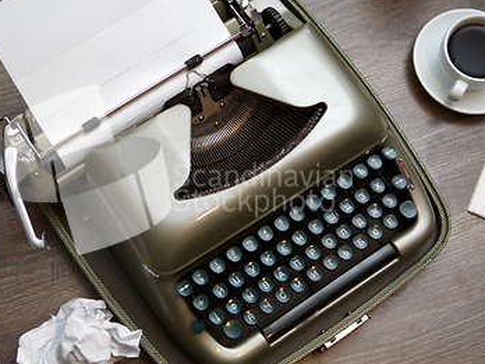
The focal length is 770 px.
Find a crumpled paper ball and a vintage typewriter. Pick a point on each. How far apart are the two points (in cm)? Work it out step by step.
Crumpled paper ball: at (77, 347), depth ≈ 71.9 cm
Vintage typewriter: at (251, 198), depth ≈ 70.5 cm
Difference across the image ≈ 21.3 cm
Depth difference = 71.9 - 70.5 = 1.4 cm
Straight-line distance = √(difference across the image² + depth difference²) = √(21.3² + 1.4²) = 21.3 cm
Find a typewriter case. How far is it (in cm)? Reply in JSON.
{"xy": [227, 159], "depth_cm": 74.2}
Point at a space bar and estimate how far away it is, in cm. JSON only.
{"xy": [330, 292], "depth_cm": 76.0}
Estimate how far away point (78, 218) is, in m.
0.77
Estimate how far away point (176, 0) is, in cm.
69.0
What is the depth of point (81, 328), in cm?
72.7
